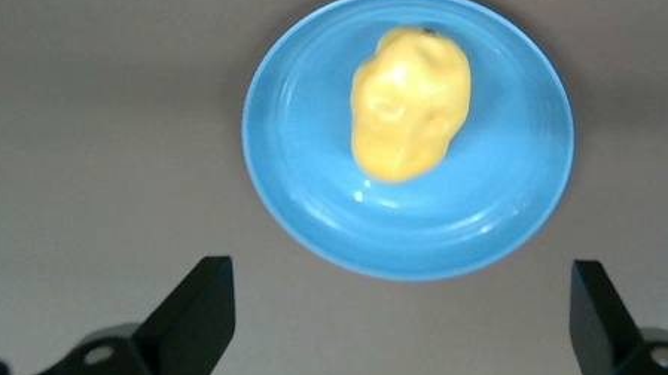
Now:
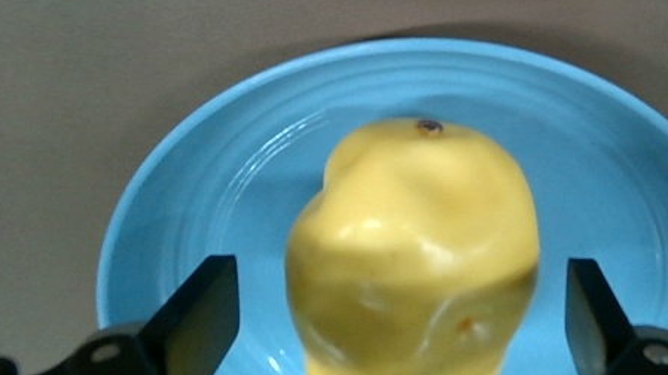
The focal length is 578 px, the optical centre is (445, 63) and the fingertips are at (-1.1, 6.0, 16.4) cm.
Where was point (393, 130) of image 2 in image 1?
[413, 29]
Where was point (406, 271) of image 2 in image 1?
[412, 89]
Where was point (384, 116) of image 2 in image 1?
[406, 25]
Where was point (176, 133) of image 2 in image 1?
[307, 18]
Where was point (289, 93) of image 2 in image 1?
[360, 8]
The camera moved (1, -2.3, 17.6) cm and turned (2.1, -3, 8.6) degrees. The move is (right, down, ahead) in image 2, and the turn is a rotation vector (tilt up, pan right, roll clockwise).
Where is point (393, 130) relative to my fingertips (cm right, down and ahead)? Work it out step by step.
Match in image 1: (413, 29)
Lens distortion: small
Corrected for the turn = (413, 29) rotated by (-2.1, 3, -8.6) degrees = (440, 53)
Disparity in y = 53 - 130 = -77 px
Pixels from centre = 53 - 63 = -10 px
Depth = (focal length * move down - pixels from centre * move ahead) / disparity = (578 * (-2.3) - (-10) * 17.6) / (-77) = (-1329.4 - (-176)) / (-77) = -1153.4 / (-77) = 15.0 cm
Right of the camera = (x - centre x) * depth / focal length = (393 - 445) * 15.0 / 578 = -1.3 cm
Down from the camera = (y - centre y) * depth / focal length = (130 - 63) * 15.0 / 578 = 1.7 cm
Offset = (right, down, depth) - fingertips = (-1.3, 1.7, 15.0) - (-1.1, 6.0, 16.4) = (-0.2, -4.3, -1.4) cm
Would closing now pinch that exact spot? no
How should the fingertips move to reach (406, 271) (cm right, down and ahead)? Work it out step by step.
Match in image 1: (412, 89)
Lens distortion: small
Corrected for the turn = (412, 89) rotated by (-2.1, 3, -8.6) degrees = (448, 113)
Disparity in y = 113 - 271 = -158 px
Pixels from centre = 113 - 63 = 50 px
Depth = (focal length * move down - pixels from centre * move ahead) / disparity = (578 * (-2.3) - 50 * 17.6) / (-158) = (-1329.4 - 880) / (-158) = -2209.4 / (-158) = 14.0 cm
Right of the camera = (x - centre x) * depth / focal length = (406 - 445) * 14.0 / 578 = -0.9 cm
Down from the camera = (y - centre y) * depth / focal length = (271 - 63) * 14.0 / 578 = 5.0 cm
Offset = (right, down, depth) - fingertips = (-0.9, 5.0, 14.0) - (-1.1, 6.0, 16.4) = (0.2, -1.0, -2.4) cm
Would closing now pinch that exact spot? maybe
